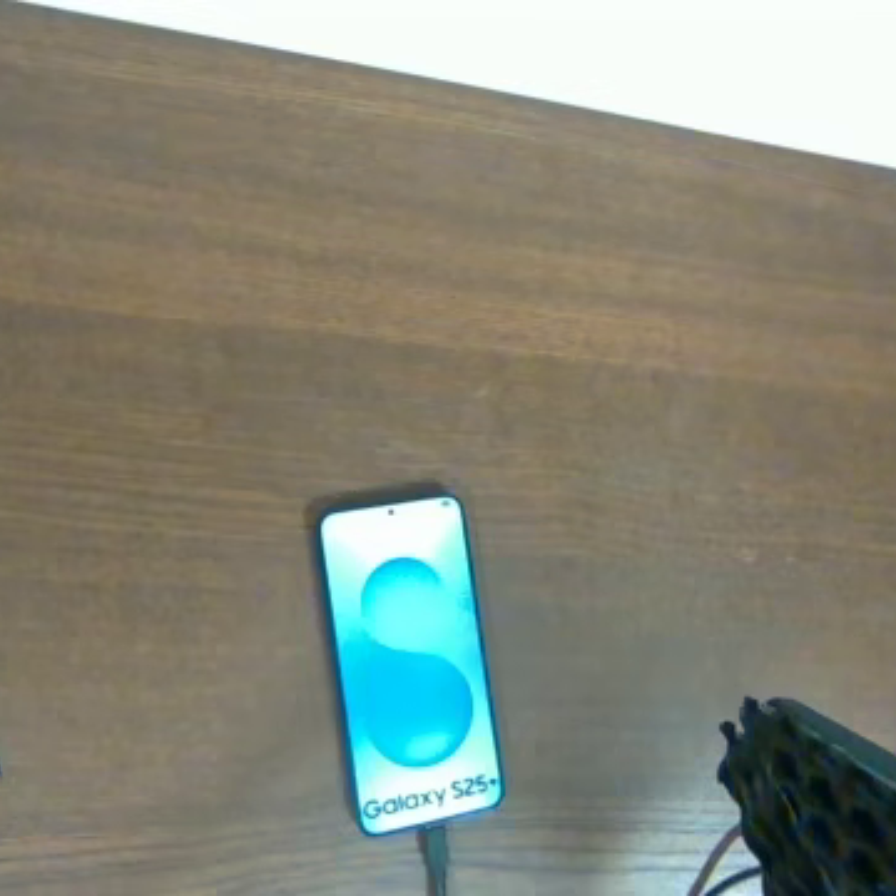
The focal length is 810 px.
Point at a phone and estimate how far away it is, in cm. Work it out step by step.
Pixel: (394, 538)
Endpoints: (388, 499), (433, 822)
Size in pixels = √((433 - 388)² + (822 - 499)²) = 326 px
True size ≈ 15.8 cm
Depth = focal length · true size / size in pixels = 810 · 15.8 / 326 = 39.3 cm
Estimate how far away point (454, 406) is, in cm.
42.5
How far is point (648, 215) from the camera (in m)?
0.466
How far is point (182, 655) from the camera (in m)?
0.380
